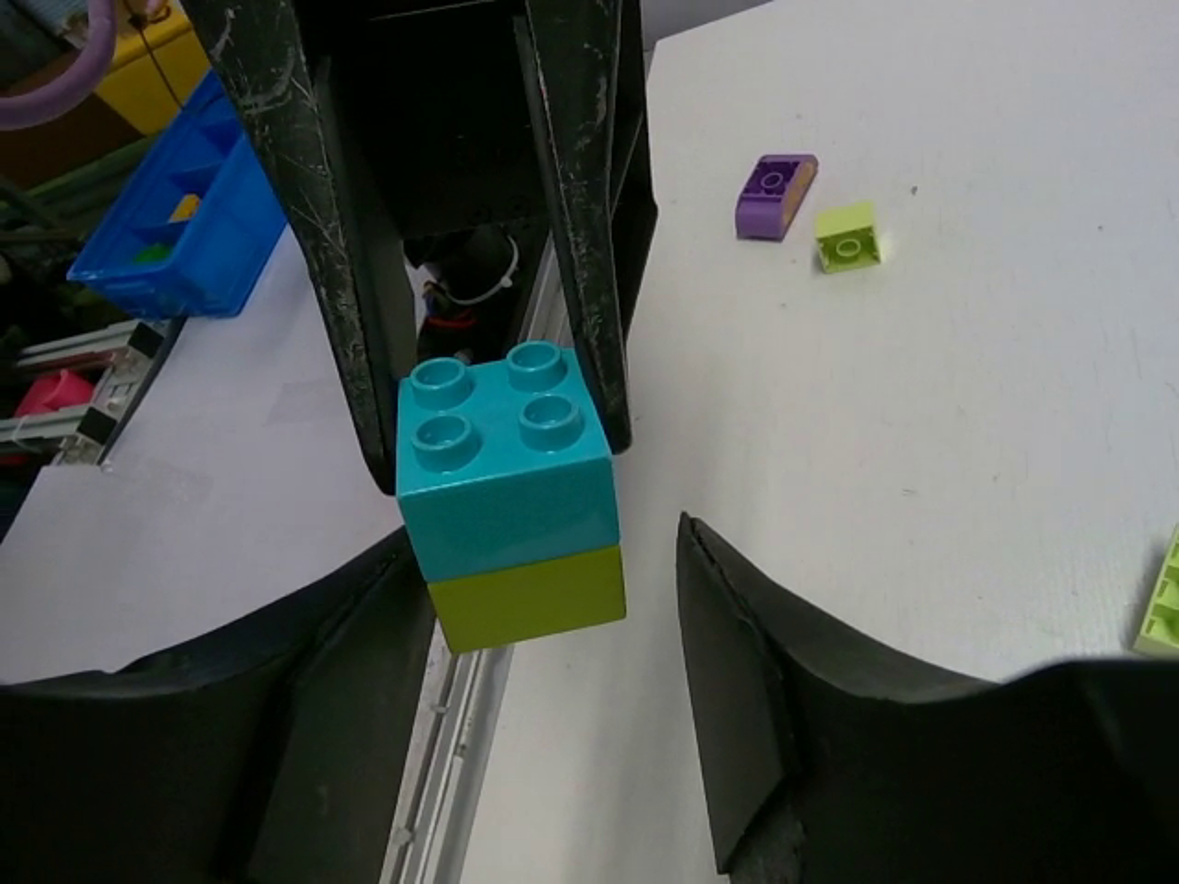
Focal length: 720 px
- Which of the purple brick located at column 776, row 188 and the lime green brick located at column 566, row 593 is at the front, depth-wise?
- The lime green brick
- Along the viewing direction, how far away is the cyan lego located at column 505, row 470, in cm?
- 10.3cm
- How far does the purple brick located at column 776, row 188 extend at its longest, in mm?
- 58mm
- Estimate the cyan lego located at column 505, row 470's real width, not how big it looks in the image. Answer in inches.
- 1.2in
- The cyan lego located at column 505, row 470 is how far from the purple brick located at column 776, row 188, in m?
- 0.408m
